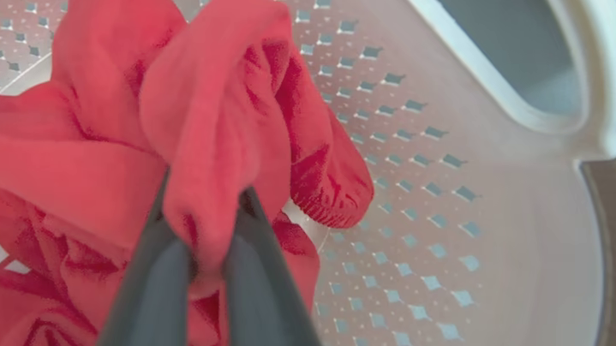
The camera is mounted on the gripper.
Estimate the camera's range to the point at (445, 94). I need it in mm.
149
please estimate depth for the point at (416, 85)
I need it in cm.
15.5
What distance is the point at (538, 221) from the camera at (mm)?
146
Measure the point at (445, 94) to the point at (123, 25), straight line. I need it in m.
0.110
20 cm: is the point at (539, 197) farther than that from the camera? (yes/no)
No
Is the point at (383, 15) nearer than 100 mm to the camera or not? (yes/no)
No
